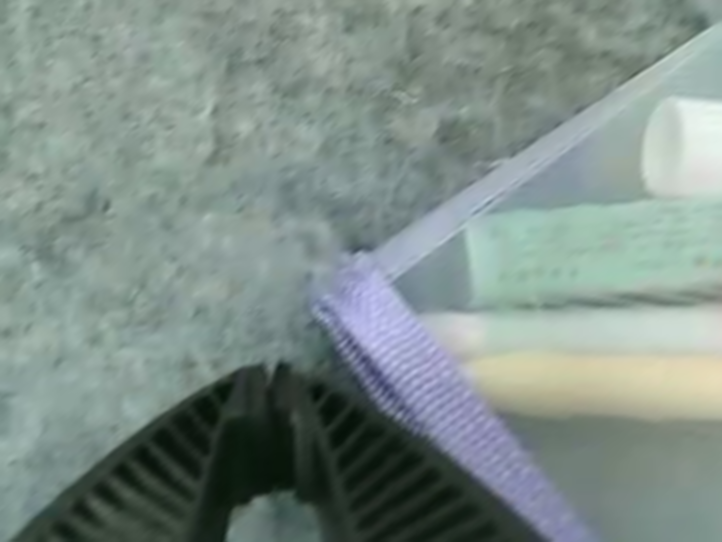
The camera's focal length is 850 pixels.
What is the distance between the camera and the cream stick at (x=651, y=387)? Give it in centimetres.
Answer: 15.3 centimetres
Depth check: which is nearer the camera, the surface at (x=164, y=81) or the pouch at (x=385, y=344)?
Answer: The pouch at (x=385, y=344)
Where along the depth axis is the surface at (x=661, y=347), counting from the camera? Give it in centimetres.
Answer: 15.4 centimetres
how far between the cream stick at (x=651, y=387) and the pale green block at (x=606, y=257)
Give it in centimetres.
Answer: 2.4 centimetres
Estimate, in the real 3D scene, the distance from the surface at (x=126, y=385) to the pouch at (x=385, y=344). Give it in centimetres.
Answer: 5.0 centimetres
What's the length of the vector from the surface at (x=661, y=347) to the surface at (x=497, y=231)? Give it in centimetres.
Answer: 3.5 centimetres
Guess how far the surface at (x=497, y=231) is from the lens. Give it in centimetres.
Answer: 15.8 centimetres
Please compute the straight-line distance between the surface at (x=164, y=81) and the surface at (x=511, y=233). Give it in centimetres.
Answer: 7.2 centimetres
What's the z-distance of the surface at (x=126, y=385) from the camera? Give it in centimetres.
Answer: 15.3 centimetres
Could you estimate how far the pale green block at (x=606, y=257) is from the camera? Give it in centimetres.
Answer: 15.6 centimetres
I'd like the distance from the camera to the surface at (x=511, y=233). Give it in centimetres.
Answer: 15.7 centimetres
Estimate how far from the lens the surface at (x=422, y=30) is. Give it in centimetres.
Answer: 17.0 centimetres
